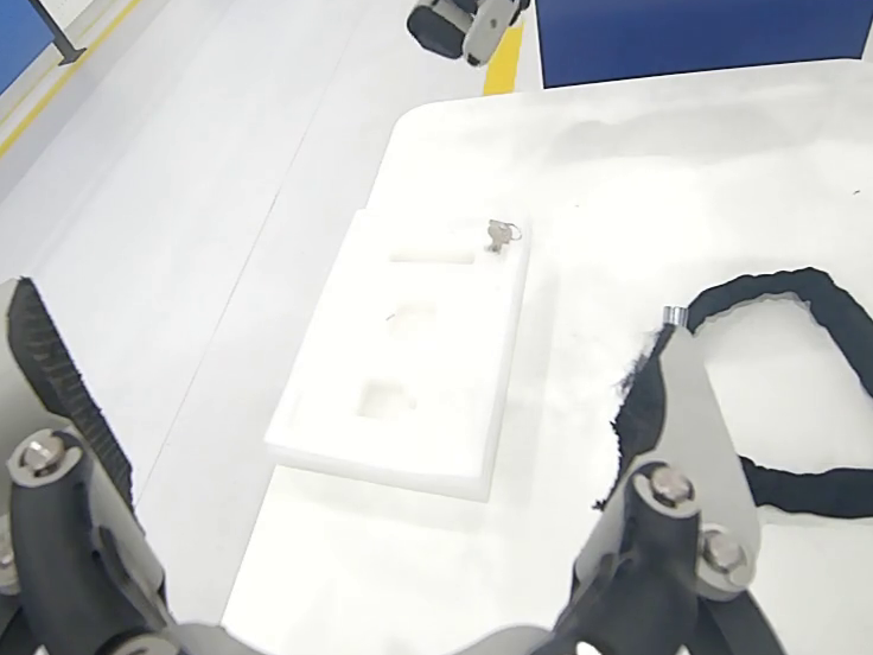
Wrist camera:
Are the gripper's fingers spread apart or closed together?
Spread apart

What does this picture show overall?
A gripper's two fingers reach over a white table holding a white block with recesses, a small metal item with a ring, and a black fabric-like loop.

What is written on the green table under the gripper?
The table is white, not green, and no writing is visible on it.

How much is the width of the white foam tray @ column 401, row 364? Use a full sentence.
Side to side, the width of the white foam tray @ column 401, row 364 is about 205 mm.

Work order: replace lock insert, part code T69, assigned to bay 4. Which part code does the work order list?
T69

